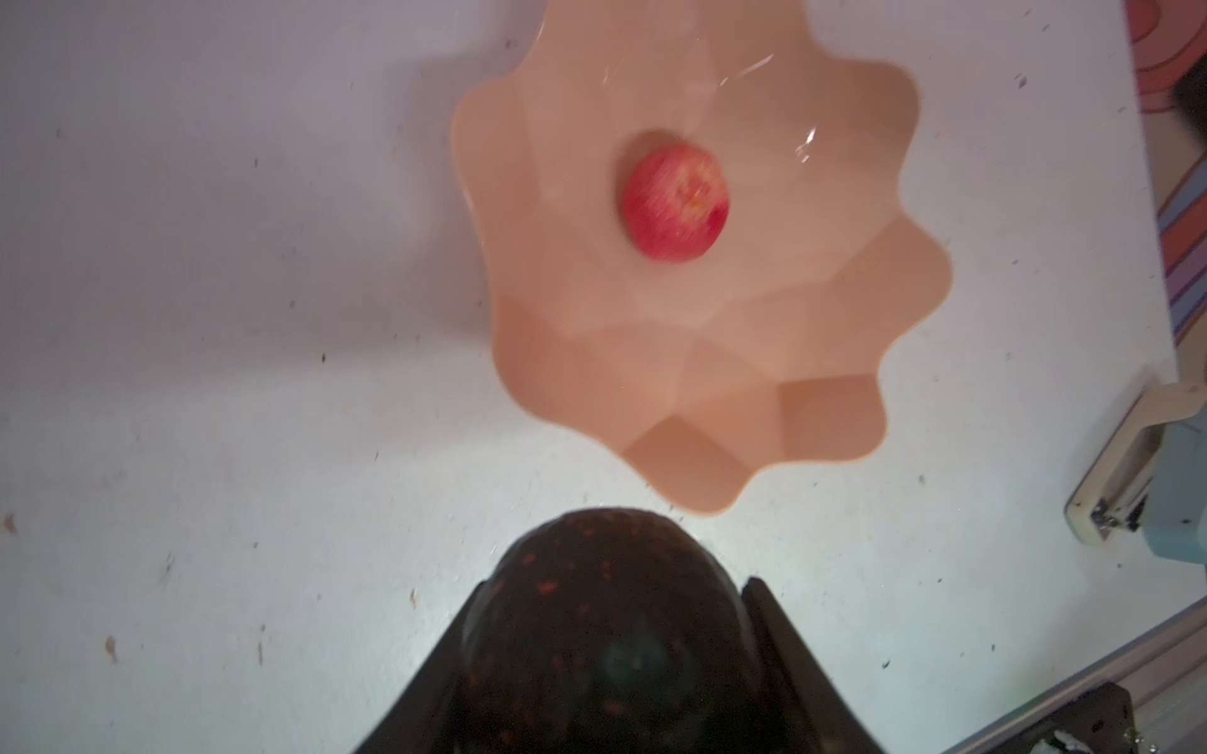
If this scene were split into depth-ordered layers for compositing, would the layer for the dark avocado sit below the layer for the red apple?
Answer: no
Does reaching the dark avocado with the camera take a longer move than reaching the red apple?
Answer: no
